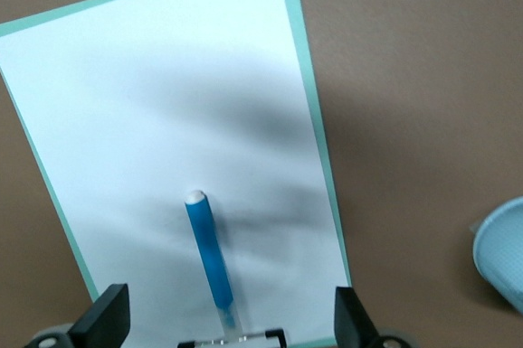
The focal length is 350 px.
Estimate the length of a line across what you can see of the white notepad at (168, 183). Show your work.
Real size: about 22.1 cm
Endpoints: (59, 214), (325, 140)
Apparent size = sqrt((325 - 59)^2 + (214 - 140)^2) = 276 px
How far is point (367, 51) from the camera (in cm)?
23.8
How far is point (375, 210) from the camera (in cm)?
26.8
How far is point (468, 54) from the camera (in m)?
0.234
